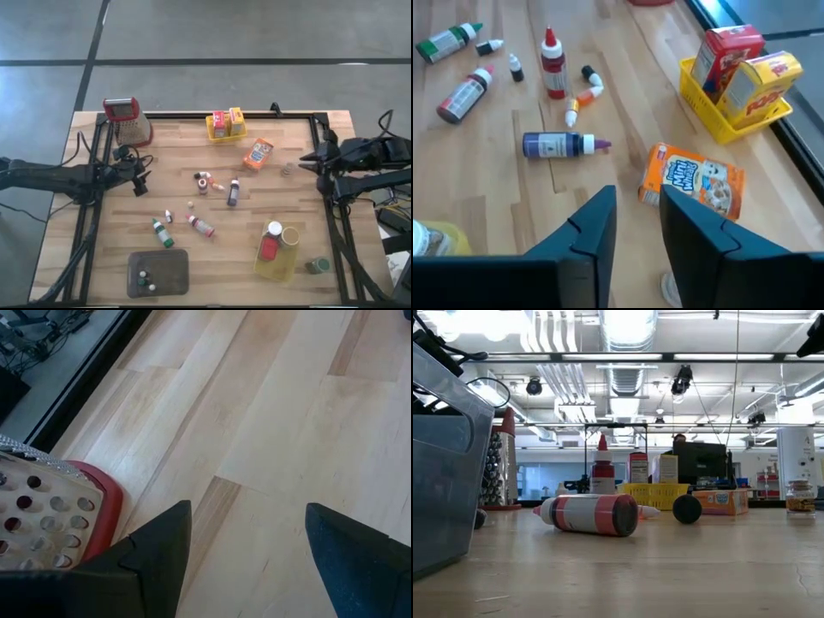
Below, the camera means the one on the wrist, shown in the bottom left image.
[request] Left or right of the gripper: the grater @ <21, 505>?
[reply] Left.
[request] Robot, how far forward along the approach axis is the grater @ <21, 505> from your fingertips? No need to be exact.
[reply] About 0.04 m.
